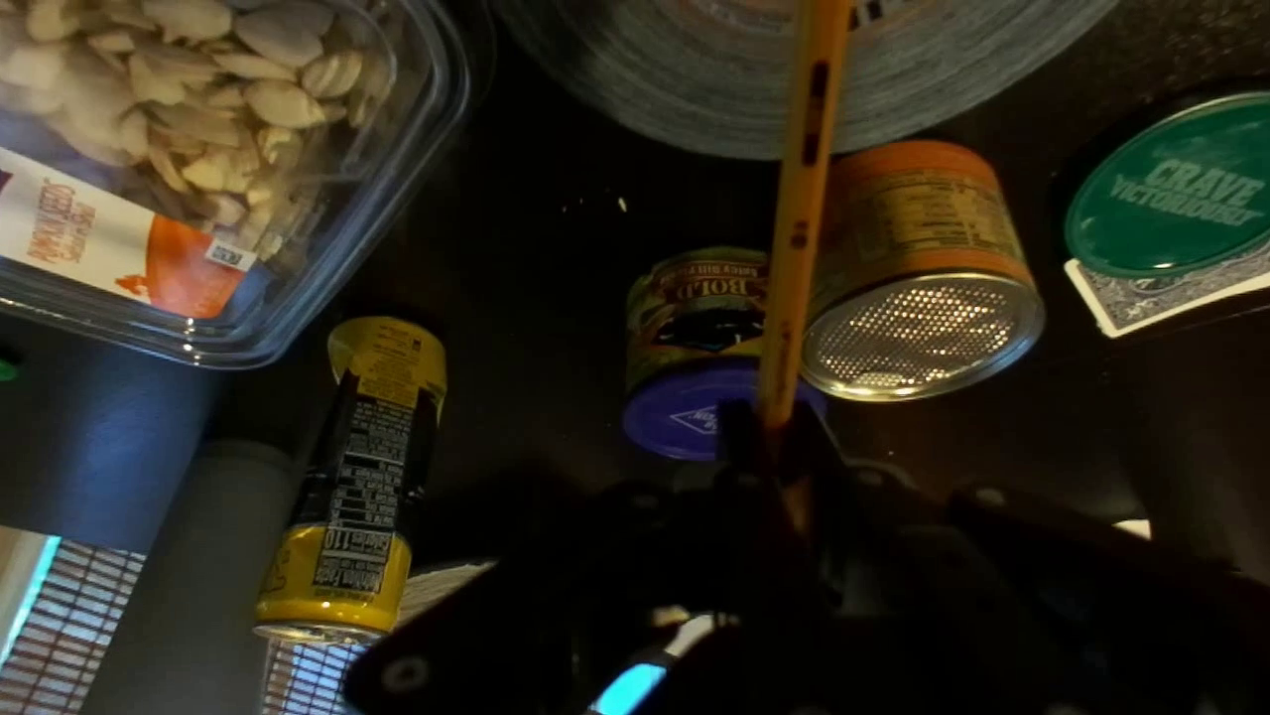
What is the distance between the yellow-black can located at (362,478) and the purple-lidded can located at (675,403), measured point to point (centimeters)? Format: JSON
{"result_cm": 13.6}
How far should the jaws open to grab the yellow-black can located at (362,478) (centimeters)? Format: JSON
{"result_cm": 4.6}
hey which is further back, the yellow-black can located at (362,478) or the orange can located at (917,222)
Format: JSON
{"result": "yellow-black can"}
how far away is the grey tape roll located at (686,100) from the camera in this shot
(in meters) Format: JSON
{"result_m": 0.188}
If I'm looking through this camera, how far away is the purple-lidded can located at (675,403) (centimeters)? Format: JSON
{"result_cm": 29.7}
